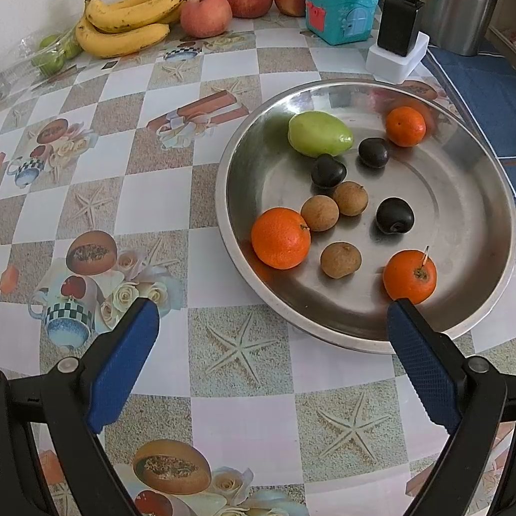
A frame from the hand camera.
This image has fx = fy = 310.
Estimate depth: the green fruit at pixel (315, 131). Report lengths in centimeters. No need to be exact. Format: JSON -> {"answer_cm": 23}
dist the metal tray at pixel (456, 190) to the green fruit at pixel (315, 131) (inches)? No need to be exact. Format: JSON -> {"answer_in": 5}
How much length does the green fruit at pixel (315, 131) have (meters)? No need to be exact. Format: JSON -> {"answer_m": 0.05}
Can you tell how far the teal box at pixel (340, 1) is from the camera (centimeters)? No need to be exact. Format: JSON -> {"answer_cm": 29}
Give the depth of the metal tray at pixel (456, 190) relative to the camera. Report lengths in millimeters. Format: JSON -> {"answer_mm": 233}
